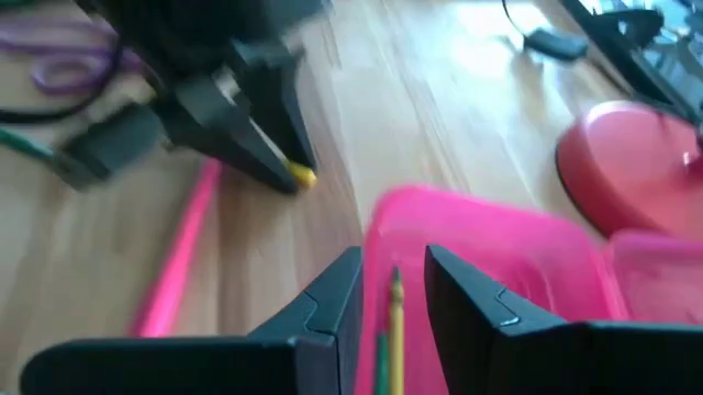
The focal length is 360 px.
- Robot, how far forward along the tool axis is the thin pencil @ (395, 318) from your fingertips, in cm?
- In the pointing direction, the distance still to close between the jaws and the thin pencil @ (395, 318) is 6.3 cm.
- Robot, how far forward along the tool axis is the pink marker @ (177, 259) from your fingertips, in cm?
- In the pointing direction, the distance still to close between the jaws and the pink marker @ (177, 259) is 7.4 cm.
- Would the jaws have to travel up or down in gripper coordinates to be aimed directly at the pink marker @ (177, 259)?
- For pointing at the pink marker @ (177, 259), the required vertical shift in the gripper's own frame is down.
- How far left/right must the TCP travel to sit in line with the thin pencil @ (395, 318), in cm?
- Lining my fingers up with the thin pencil @ (395, 318) takes a sideways move of 1.0 cm to the right.
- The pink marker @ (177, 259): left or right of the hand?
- To grasp the pink marker @ (177, 259), the jaws have to slide left.
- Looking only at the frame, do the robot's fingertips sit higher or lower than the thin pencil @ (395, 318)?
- In the frame, the robot's fingertips appear higher than the thin pencil @ (395, 318).
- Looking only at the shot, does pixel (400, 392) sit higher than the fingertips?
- No.
